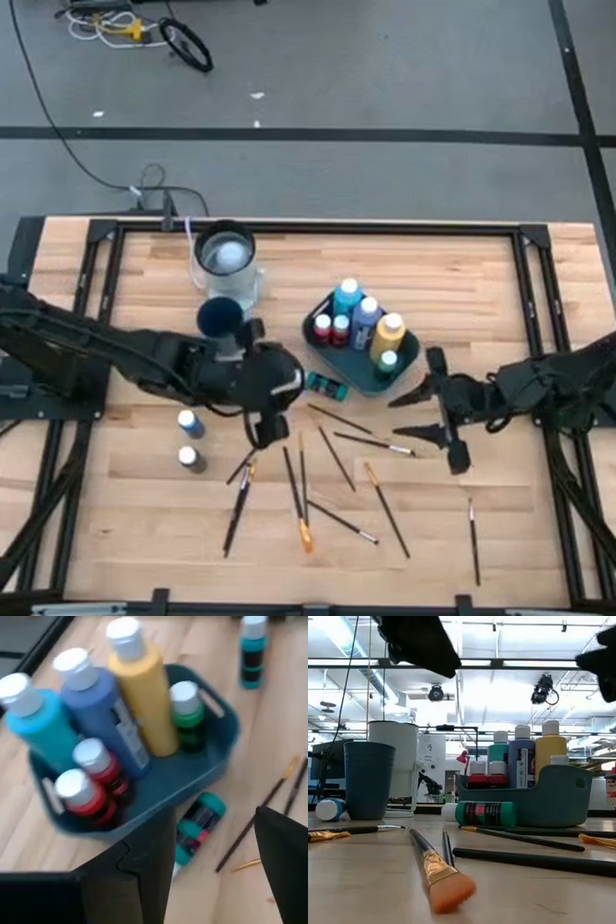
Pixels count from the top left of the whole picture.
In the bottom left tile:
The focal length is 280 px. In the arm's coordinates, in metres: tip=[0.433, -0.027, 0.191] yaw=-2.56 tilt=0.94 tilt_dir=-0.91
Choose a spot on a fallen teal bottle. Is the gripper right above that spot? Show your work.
Fallen teal bottle: at (198, 826)
Going straight down, the gripper lands at: (224, 901)
Gap right in the image ≈ -0.021 m
Gap up in the image ≈ 0.064 m
Image right, in the arm's axes = (cos(yaw), sin(yaw)) = (cos(-2.56), sin(-2.56)) = (-0.836, -0.549)
Image up, in the arm's axes = (-sin(yaw), cos(yaw)) = (0.549, -0.836)
Move = gap right · image right + gap up · image up = -0.021 · (-0.836, -0.549) + 0.064 · (0.549, -0.836) = (0.053, -0.042) m
New position = tip + move = (0.433, -0.027) + (0.053, -0.042) = (0.486, -0.069) m
Length of the move = √(0.053² + (-0.042)²) = 0.068 m
Lined up (within 0.02 m)? 0.068 ≥ 0.02, so no
